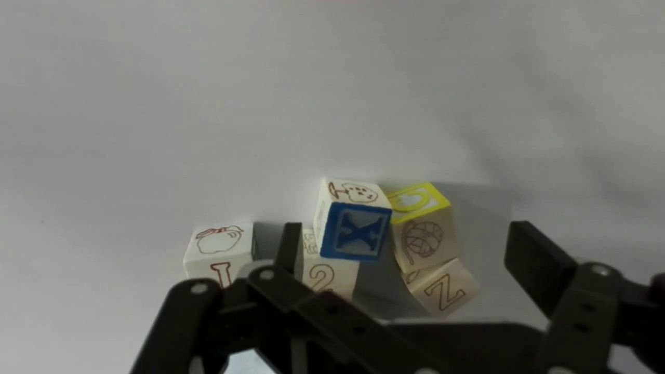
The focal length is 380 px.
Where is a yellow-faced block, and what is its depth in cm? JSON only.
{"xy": [421, 221], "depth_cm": 17.4}
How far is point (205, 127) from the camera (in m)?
0.17
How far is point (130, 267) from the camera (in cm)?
19.8
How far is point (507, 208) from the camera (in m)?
0.22
